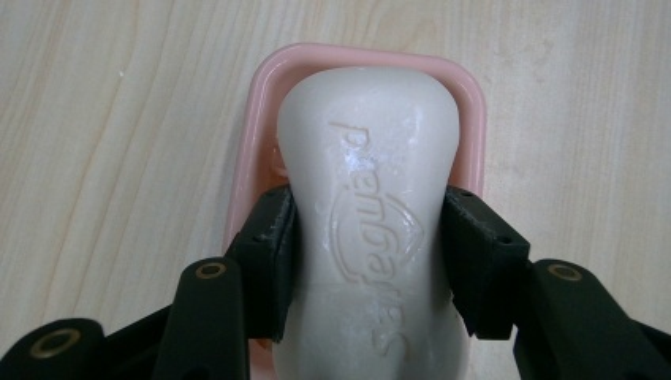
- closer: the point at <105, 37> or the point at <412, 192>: the point at <412, 192>
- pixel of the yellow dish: not found
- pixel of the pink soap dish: <261, 103>
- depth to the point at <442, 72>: 4.7 inches
